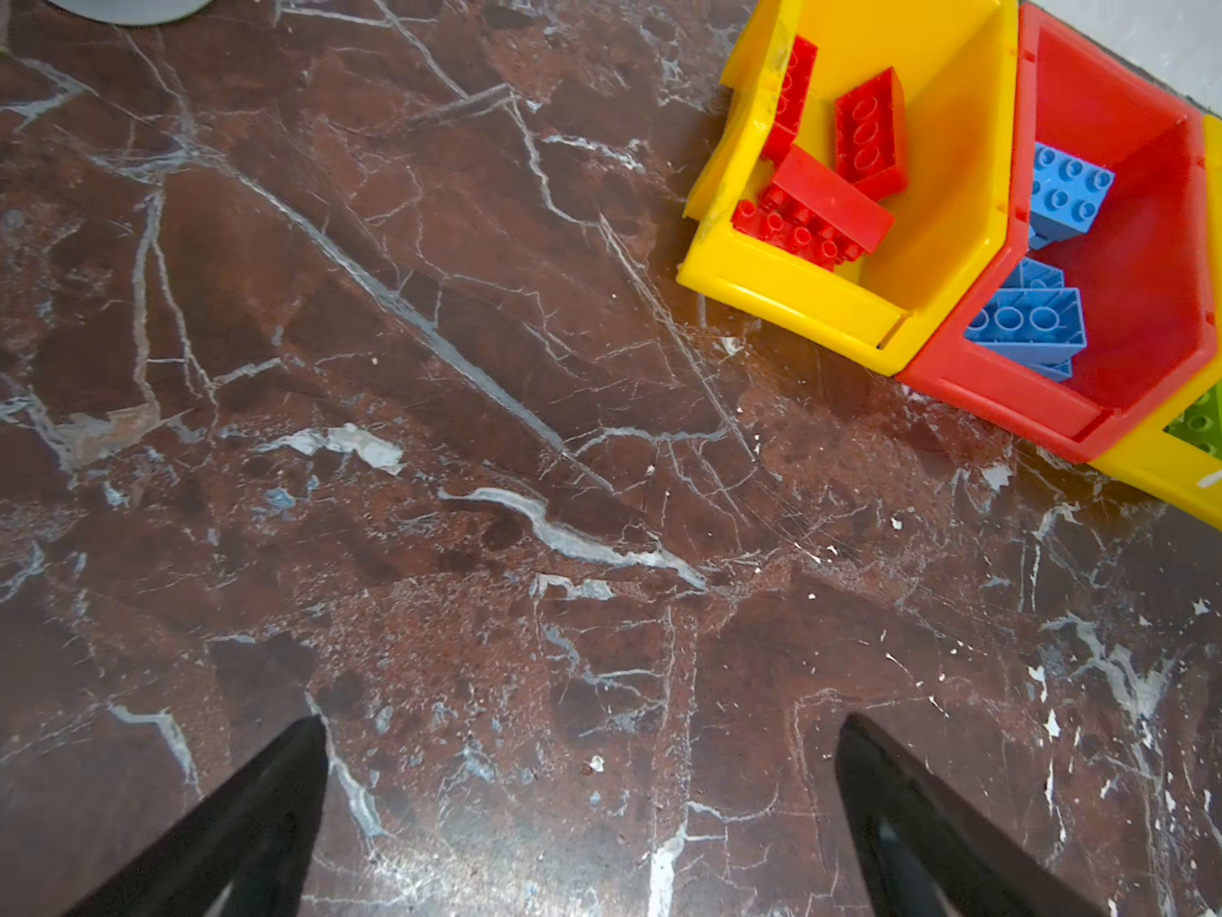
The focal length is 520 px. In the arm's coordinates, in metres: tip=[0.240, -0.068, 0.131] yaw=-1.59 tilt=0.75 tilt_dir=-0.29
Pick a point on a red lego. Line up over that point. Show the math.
Red lego: pixel (870, 109)
Spot straight below the gripper: (499, 666)
Offset right in the picture ≈ 0.197 m
Offset up in the picture ≈ 0.277 m
Picture right, in the arm's axes = (cos(yaw), sin(yaw)) = (cos(-1.59), sin(-1.59)) = (-0.019, -1.000)
Picture up, in the arm's axes = (-sin(yaw), cos(yaw)) = (1.000, -0.019)
Move = offset right × picture right + offset up × picture up = 0.197 × (-0.019, -1.000) + 0.277 × (1.000, -0.019) = (0.273, -0.202) m
New position = tip + move = (0.240, -0.068) + (0.273, -0.202) = (0.513, -0.270) m
Distance to move = √(0.273² + (-0.202)²) = 0.340 m
Already lined up (within 0.02 m)? 0.340 ≥ 0.02, so no
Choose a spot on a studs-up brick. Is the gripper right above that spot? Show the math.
Studs-up brick: pixel (1068, 183)
Spot straight below the gripper: (499, 666)
Offset right in the picture ≈ 0.304 m
Offset up in the picture ≈ 0.236 m
Picture right, in the arm's axes = (cos(yaw), sin(yaw)) = (cos(-1.59), sin(-1.59)) = (-0.019, -1.000)
Picture up, in the arm's axes = (-sin(yaw), cos(yaw)) = (1.000, -0.019)
Move = offset right × picture right + offset up × picture up = 0.304 × (-0.019, -1.000) + 0.236 × (1.000, -0.019) = (0.230, -0.308) m
New position = tip + move = (0.240, -0.068) + (0.230, -0.308) = (0.470, -0.376) m
Distance to move = √(0.230² + (-0.308)²) = 0.384 m
Lined up (within 0.02 m)? 0.384 ≥ 0.02, so no
